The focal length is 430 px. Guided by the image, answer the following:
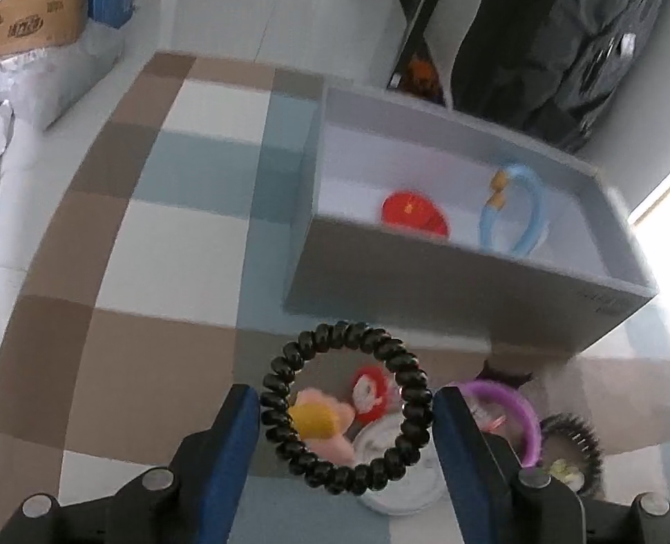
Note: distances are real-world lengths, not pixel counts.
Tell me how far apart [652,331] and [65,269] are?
0.375 m

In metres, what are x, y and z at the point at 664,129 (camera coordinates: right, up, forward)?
(0.399, 0.181, 0.383)

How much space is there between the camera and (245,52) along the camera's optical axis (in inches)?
43.74

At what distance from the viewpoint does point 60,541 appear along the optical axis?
0.180ft

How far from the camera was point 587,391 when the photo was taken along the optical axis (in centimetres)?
20.7

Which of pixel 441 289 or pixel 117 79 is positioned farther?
pixel 117 79

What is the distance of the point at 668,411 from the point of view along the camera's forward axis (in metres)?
0.214

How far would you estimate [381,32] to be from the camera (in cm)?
144.9

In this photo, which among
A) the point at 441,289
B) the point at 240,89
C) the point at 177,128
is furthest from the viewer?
the point at 240,89

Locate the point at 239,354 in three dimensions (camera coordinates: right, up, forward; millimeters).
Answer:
(-39, -34, 170)

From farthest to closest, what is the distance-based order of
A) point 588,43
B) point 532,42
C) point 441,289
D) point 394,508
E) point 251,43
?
point 251,43
point 532,42
point 588,43
point 441,289
point 394,508

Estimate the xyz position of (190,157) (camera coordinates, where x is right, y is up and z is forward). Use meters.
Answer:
(-0.082, 0.065, 0.227)

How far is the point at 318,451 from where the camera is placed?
143 millimetres

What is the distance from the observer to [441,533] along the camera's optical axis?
0.475ft

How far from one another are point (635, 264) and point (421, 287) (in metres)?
0.130

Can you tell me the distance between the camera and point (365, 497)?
0.481 ft

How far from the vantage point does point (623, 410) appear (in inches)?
8.08

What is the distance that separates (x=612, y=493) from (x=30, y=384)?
284 mm

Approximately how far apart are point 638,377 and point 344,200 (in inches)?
8.81

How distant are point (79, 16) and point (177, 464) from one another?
3.543 ft

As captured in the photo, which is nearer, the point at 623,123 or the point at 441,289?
the point at 441,289

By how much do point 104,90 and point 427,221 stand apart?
0.981 meters
